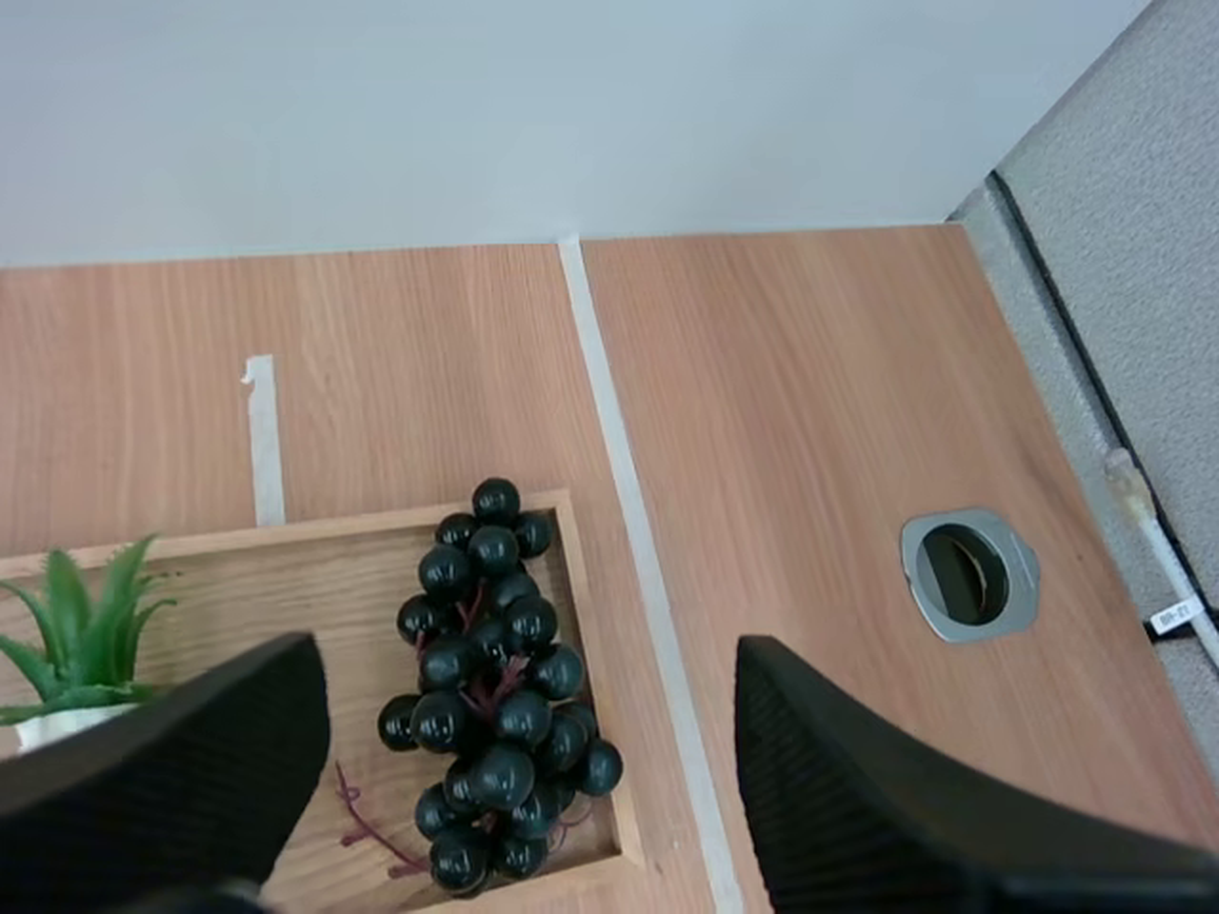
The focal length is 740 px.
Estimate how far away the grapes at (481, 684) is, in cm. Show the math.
Actual size ≈ 13.5 cm
Endpoints: (436, 529), (536, 871)
Size in pixels = √((536 - 436)² + (871 - 529)²) = 356 px
Distance from the camera = focal length × actual size / size in pixels = 740 × 13.5 / 356 = 28.1 cm
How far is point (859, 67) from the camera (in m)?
0.338
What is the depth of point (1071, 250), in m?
0.412
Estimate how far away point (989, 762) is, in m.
0.354
